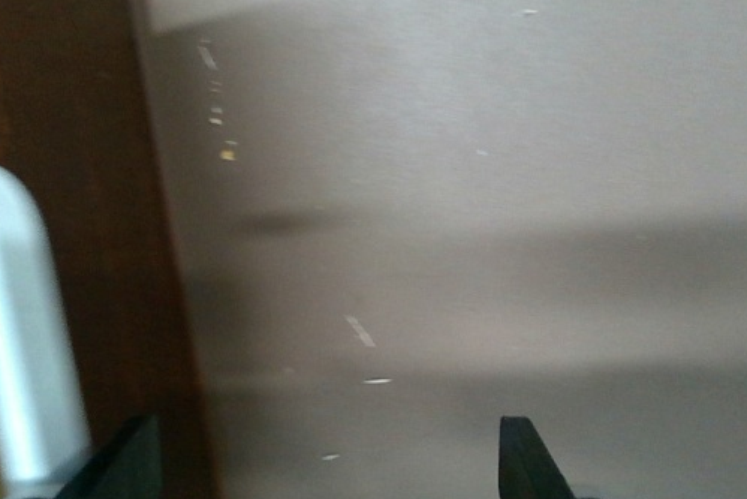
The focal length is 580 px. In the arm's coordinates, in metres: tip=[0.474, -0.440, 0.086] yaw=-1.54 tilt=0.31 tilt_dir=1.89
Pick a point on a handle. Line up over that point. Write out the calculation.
Handle: pixel (9, 307)
Going straight down, the gripper lands at: (405, 314)
Offset right in the picture: about -0.058 m
Offset up in the picture: about 0.048 m
Picture right, in the arm's axes = (cos(yaw), sin(yaw)) = (cos(-1.54), sin(-1.54)) = (0.031, -1.000)
Picture up, in the arm's axes = (-sin(yaw), cos(yaw)) = (1.000, 0.031)
Move = offset right * picture right + offset up * picture up = -0.058 * (0.031, -1.000) + 0.048 * (1.000, 0.031) = (0.046, 0.059) m
Goal = tip + move = (0.474, -0.440) + (0.046, 0.059) = (0.520, -0.381) m
Distance to move = sqrt(0.046^2 + 0.059^2) = 0.075 m
Lined up to begin with (within 0.02 m)? 0.075 >= 0.02, so no
